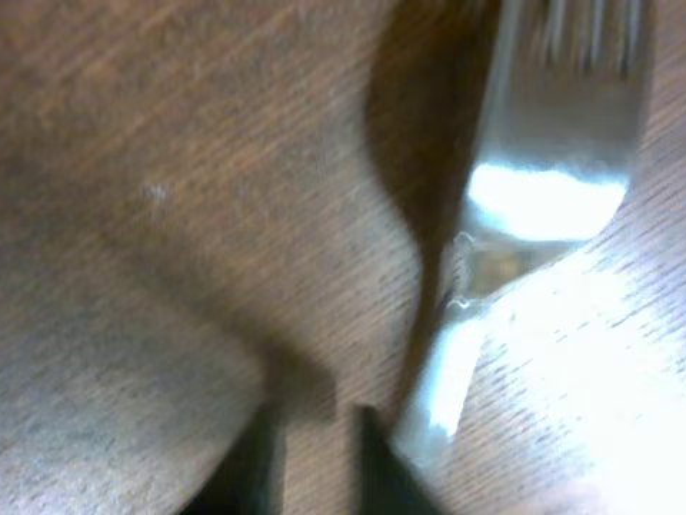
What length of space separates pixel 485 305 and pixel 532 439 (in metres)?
0.047

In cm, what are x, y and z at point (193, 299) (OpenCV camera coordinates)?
(-2.7, 0.8, 8.2)

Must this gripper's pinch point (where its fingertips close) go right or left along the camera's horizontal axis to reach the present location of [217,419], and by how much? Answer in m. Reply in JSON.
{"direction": "left", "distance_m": 0.019}

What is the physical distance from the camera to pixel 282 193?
0.079 metres

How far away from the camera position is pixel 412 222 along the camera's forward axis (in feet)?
0.286

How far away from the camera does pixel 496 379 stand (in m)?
0.109

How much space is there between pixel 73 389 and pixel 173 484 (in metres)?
0.032

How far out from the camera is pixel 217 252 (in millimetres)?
80

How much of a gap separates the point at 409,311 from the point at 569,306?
3.8cm

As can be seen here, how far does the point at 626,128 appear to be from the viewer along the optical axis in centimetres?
8.4

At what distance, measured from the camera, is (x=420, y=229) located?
88 millimetres

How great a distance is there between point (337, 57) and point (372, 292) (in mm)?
43

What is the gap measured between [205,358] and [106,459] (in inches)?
1.23

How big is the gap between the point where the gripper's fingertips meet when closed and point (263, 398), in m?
0.011

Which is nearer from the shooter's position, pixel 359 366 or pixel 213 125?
pixel 213 125

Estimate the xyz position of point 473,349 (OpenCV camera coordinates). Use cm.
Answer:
(2.8, 2.0, 10.3)

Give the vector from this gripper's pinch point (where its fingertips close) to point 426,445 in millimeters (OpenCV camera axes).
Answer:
(27, 10, 18)

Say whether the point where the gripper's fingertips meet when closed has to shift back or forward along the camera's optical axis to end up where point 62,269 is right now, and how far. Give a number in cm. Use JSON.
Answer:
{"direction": "back", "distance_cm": 2.0}

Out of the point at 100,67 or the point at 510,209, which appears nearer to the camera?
the point at 100,67

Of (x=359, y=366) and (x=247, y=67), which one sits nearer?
(x=247, y=67)

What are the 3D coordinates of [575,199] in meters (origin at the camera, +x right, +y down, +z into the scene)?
(0.041, -0.010, 0.085)

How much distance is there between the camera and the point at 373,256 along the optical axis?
88 mm

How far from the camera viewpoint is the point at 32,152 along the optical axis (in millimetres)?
66

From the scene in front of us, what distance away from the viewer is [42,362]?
0.262ft

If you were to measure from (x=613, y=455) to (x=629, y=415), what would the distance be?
0.55 inches
